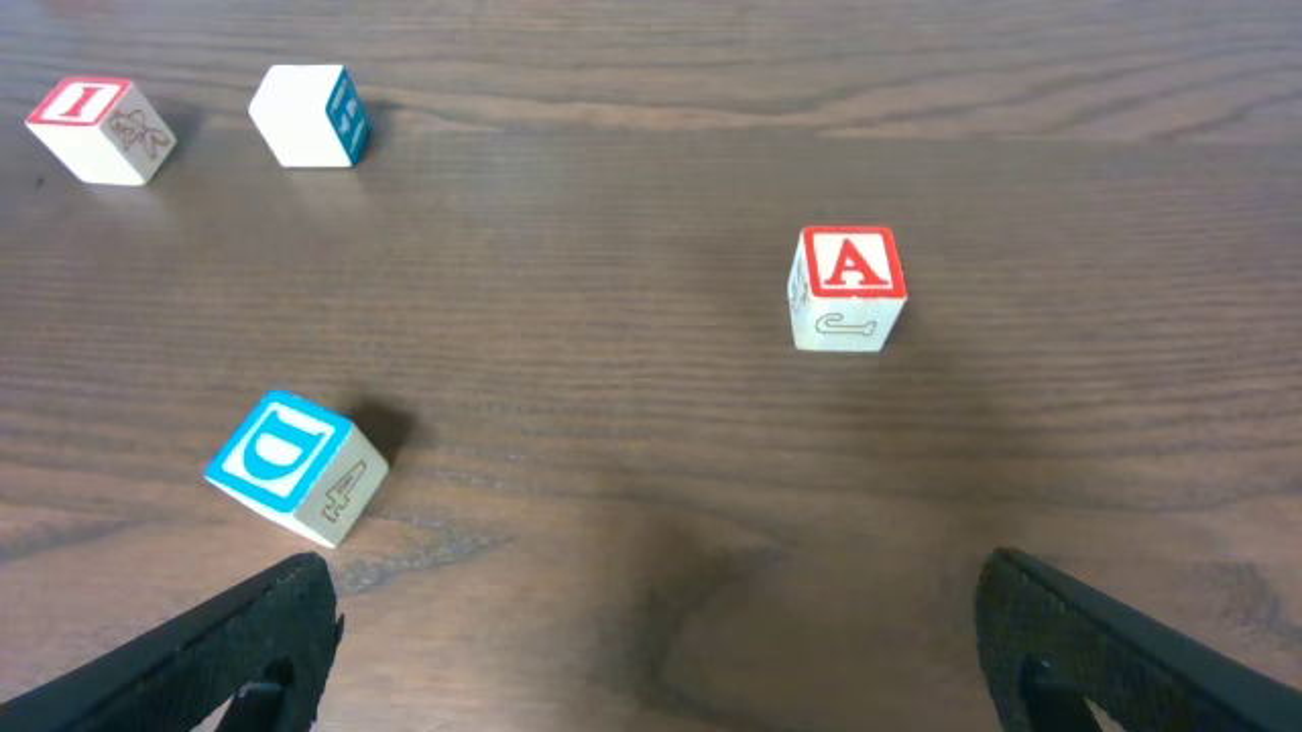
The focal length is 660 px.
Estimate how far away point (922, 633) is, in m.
0.18
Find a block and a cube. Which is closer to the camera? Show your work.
Block: at (300, 468), depth: about 17.4 cm
Cube: at (847, 293), depth: about 20.2 cm
Comparison: 17.4 < 20.2
Answer: block
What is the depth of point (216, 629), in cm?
7.0
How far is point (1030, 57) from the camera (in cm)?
30.8
